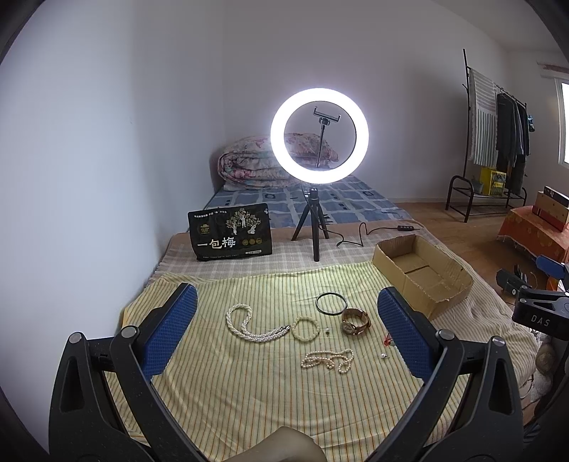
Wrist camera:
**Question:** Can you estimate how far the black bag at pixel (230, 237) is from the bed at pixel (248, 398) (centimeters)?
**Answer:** ~43.7 cm

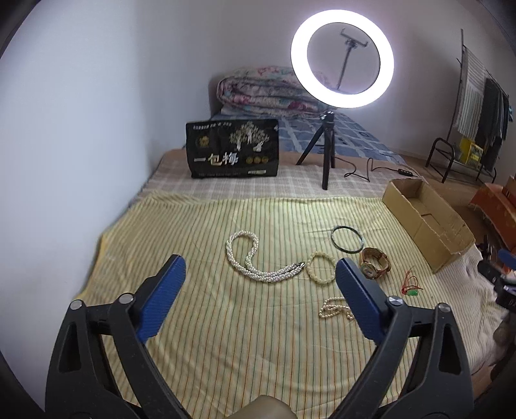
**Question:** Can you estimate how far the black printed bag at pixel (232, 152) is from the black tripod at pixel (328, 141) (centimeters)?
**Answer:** ~24.8 cm

